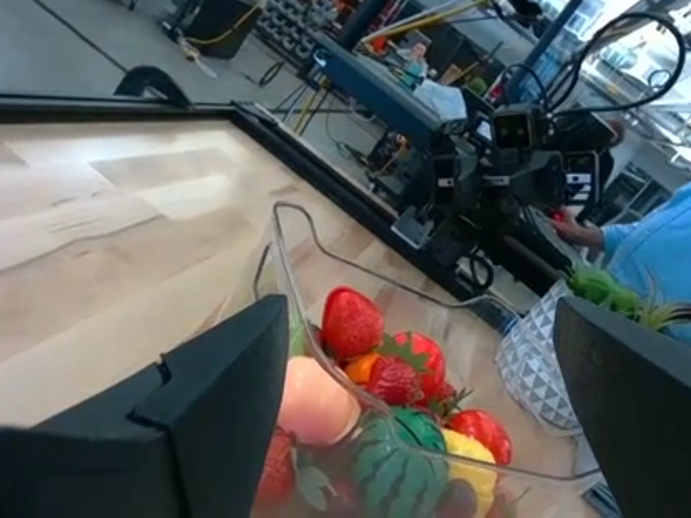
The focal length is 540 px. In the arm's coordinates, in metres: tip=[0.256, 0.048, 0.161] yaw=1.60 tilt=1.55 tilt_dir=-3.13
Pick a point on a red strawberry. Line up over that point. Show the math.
Red strawberry: at (354, 321)
Spot straight below the gripper: below the picture
Offset right in the picture ~ 0.050 m
Offset up in the picture ~ 0.189 m
Picture right, in the arm's axes = (cos(yaw), sin(yaw)) = (cos(1.60), sin(1.60)) = (-0.029, 1.000)
Picture up, in the arm's axes = (-sin(yaw), cos(yaw)) = (-1.000, -0.029)
Move = offset right * picture right + offset up * picture up = 0.050 * (-0.029, 1.000) + 0.189 * (-1.000, -0.029) = (-0.190, 0.045) m
Target = tip + move = (0.256, 0.048) + (-0.190, 0.045) = (0.066, 0.093) m
Distance to move = sqrt((-0.190)**2 + 0.045**2) = 0.195 m
Lined up before the move (within 0.02 m)? 0.195 >= 0.02, so no
